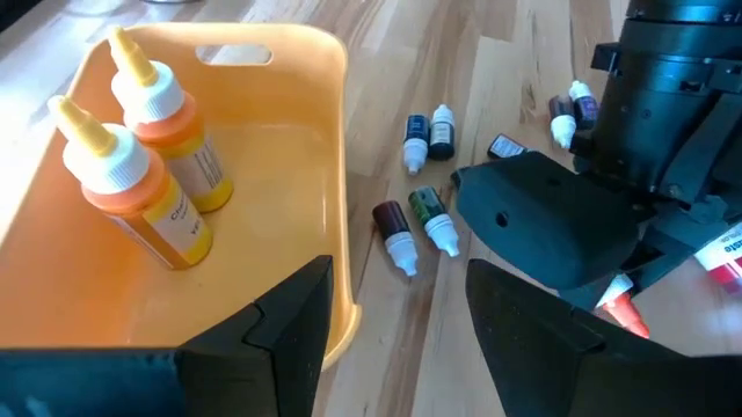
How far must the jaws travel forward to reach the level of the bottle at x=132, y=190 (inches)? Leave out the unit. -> 2.3
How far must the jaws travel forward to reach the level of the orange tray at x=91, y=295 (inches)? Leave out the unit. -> 2.6
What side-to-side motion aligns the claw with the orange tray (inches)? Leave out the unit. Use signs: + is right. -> -6.1
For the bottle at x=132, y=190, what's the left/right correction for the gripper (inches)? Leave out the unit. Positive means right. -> -4.5
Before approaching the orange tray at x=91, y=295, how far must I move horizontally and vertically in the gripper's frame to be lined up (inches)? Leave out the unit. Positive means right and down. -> -6.1, 2.0
